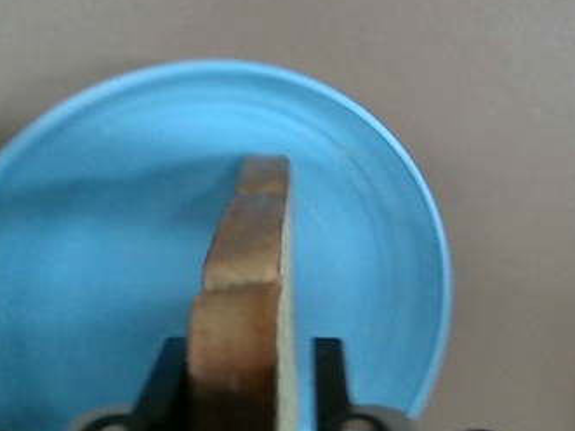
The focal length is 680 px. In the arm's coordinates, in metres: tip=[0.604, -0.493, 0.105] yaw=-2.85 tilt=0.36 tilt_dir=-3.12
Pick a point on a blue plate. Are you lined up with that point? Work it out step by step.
Blue plate: at (65, 271)
Where the gripper would land: (253, 376)
Gap right in the image ≈ -0.043 m
Gap up in the image ≈ -0.006 m, ignoring height (the point only appears above the landing spot because of the viewpoint)
Image right, in the arm's axes = (cos(yaw), sin(yaw)) = (cos(-2.85), sin(-2.85)) = (-0.958, -0.287)
Image up, in the arm's axes = (-sin(yaw), cos(yaw)) = (0.287, -0.958)
Move = gap right × image right + gap up × image up = -0.043 × (-0.958, -0.287) + (-0.006) × (0.287, -0.958) = (0.039, 0.018) m
Target = tip + move = (0.604, -0.493) + (0.039, 0.018) = (0.643, -0.475) m
Distance to move = √(0.039² + 0.018²) = 0.043 m
Lined up (within 0.02 m)? 0.043 ≥ 0.02, so no
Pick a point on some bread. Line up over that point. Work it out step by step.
Bread: at (242, 318)
Where the gripper would land: (253, 376)
Gap right in the image ≈ -0.009 m
Gap up in the image ≈ 0.029 m
Image right, in the arm's axes = (cos(yaw), sin(yaw)) = (cos(-2.85), sin(-2.85)) = (-0.958, -0.287)
Image up, in the arm's axes = (-sin(yaw), cos(yaw)) = (0.287, -0.958)
Move = gap right × image right + gap up × image up = -0.009 × (-0.958, -0.287) + 0.029 × (0.287, -0.958) = (0.017, -0.025) m
Target = tip + move = (0.604, -0.493) + (0.017, -0.025) = (0.621, -0.518) m
Distance to move = √(0.017² + (-0.025)²) = 0.030 m
Lined up to begin with (within 0.02 m)? 0.030 ≥ 0.02, so no
